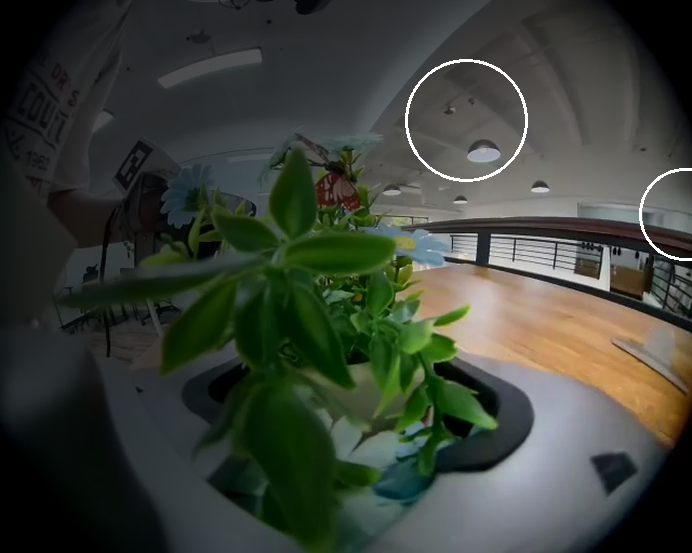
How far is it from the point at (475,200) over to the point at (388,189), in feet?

My estimate is 12.9 ft.

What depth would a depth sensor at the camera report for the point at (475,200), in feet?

Approximately 16.9 ft.

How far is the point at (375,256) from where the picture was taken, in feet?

That's 0.3 ft.

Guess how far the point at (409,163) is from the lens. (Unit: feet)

14.6 ft, roughly.

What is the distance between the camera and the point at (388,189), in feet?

The point at (388,189) sits about 14.1 ft away.

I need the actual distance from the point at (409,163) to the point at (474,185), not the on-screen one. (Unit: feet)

Somewhere around 9.5 ft.

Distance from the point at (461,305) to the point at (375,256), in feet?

approx 1.0 ft

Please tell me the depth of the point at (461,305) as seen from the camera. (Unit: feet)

That's 1.0 ft.

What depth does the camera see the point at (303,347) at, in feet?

Around 0.3 ft.

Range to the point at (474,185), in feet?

Roughly 16.0 ft from the viewpoint.

